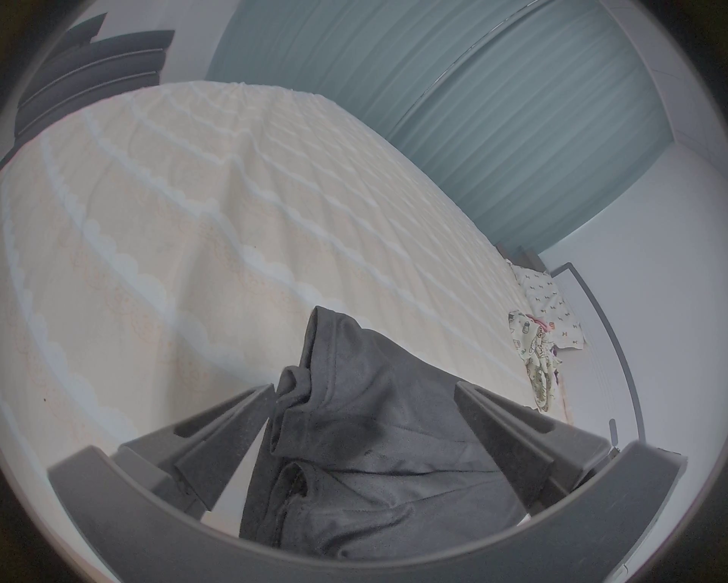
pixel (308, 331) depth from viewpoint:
14.6 cm
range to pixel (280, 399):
10.5 cm
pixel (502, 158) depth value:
102.0 cm
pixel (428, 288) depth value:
29.2 cm
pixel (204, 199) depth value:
13.9 cm
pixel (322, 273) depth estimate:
18.2 cm
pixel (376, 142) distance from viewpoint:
68.2 cm
